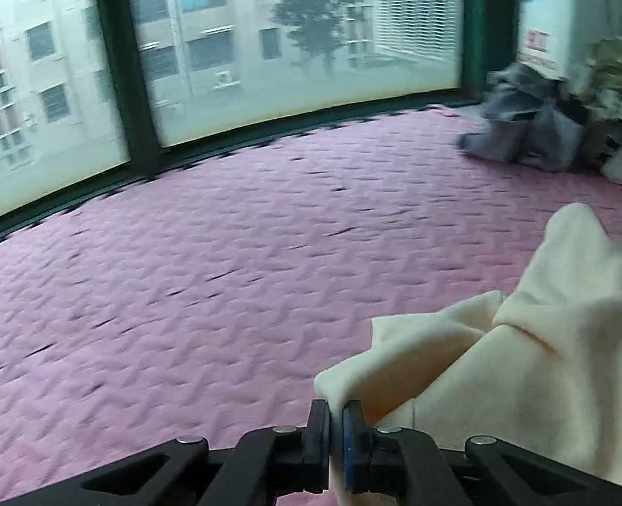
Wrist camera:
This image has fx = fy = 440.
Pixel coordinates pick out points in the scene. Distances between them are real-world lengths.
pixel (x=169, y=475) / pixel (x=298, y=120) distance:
65 cm.
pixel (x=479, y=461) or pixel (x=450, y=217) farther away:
Pixel (x=450, y=217).
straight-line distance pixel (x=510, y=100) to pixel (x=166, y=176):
47 cm.
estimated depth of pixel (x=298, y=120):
67 cm.
